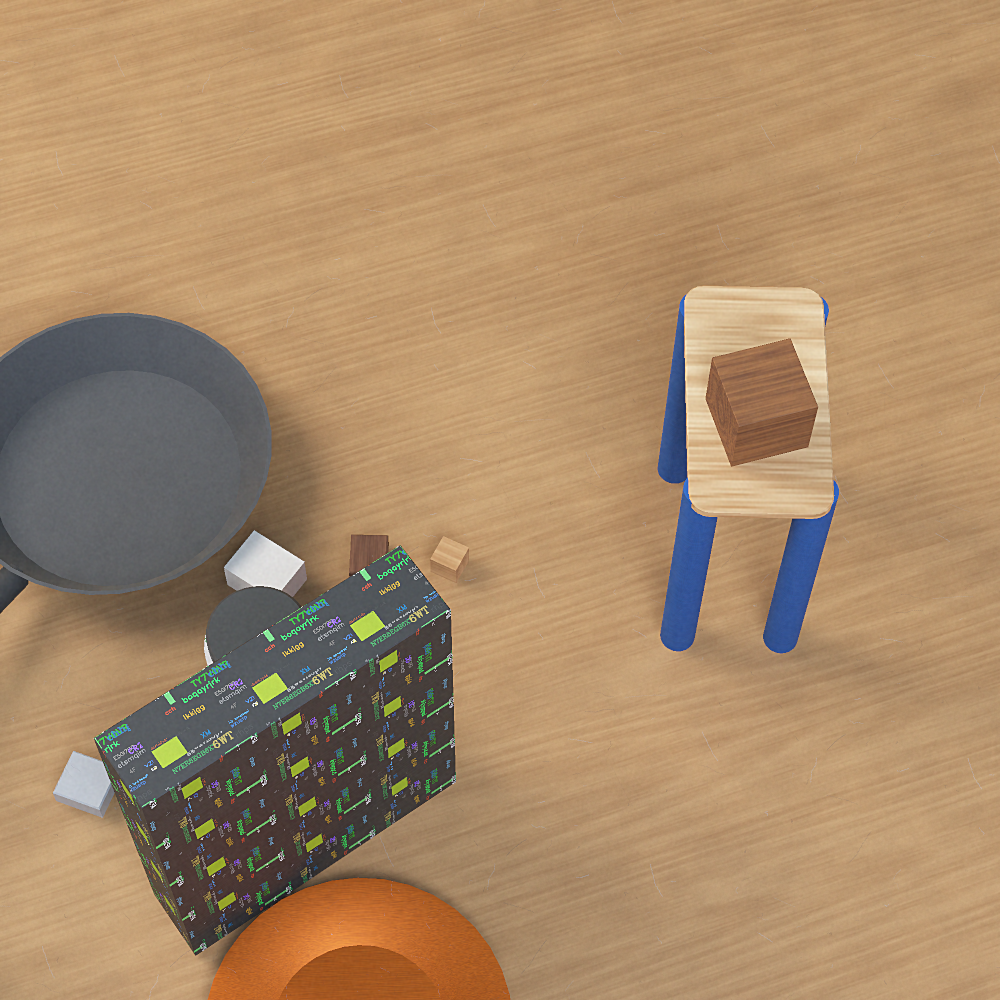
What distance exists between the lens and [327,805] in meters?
1.546

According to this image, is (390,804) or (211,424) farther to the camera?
(211,424)

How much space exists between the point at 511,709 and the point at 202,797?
351mm

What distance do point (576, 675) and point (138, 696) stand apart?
0.318 metres

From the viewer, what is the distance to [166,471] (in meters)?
1.785

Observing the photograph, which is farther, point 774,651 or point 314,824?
point 774,651

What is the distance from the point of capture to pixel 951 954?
63.65 inches

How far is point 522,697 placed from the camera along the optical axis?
1704 millimetres

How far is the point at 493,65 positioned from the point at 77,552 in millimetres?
554

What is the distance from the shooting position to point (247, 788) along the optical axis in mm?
1436

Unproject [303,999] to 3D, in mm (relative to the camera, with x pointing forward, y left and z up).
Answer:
(1595, 133, -339)

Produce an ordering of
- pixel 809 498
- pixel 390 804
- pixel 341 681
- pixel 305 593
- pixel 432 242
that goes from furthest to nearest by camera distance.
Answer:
pixel 432 242, pixel 305 593, pixel 390 804, pixel 809 498, pixel 341 681

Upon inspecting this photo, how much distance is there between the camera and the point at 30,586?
174.4 centimetres

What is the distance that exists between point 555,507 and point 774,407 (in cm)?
32.1

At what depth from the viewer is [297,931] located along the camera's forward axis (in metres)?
1.610

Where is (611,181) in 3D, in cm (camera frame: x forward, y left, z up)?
(191.8, -9.1, 26.0)

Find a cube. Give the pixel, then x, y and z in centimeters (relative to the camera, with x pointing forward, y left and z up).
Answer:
(761,402), at (149.4, -16.6, 6.2)

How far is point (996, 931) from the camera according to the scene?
1.624m
